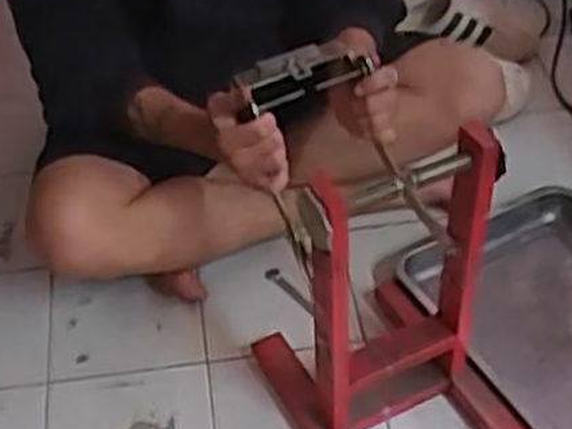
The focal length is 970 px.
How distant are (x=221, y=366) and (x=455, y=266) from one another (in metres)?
0.347

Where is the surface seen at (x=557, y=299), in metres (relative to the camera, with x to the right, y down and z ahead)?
(0.381, 0.119, 1.382)

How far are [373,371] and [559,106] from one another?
0.830 metres

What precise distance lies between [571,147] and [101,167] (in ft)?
2.723

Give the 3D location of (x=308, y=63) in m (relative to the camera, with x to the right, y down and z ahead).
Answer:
(0.026, -0.173, 1.123)

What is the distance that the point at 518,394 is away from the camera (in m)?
1.221

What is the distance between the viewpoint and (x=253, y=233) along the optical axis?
1311 millimetres

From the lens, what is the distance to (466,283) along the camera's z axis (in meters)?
1.111

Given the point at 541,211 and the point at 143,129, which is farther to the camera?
the point at 541,211

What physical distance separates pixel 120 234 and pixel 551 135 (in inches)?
32.60

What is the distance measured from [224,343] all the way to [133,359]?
0.679ft

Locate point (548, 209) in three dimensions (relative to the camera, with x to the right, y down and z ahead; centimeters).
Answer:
(39.8, -0.8, 149.9)

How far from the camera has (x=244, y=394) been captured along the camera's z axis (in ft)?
4.016

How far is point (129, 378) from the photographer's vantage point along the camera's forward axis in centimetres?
127.0

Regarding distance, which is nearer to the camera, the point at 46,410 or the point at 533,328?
the point at 46,410

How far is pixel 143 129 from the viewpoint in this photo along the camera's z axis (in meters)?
1.241

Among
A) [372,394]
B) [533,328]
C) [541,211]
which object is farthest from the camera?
[541,211]

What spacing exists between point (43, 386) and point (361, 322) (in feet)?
1.440

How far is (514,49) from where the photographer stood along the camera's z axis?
5.989 feet

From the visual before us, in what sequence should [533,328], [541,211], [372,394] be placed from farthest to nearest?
[541,211] → [533,328] → [372,394]

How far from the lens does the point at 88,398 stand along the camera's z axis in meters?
1.249

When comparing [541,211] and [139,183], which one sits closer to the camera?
[139,183]

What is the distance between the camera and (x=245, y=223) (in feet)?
4.308
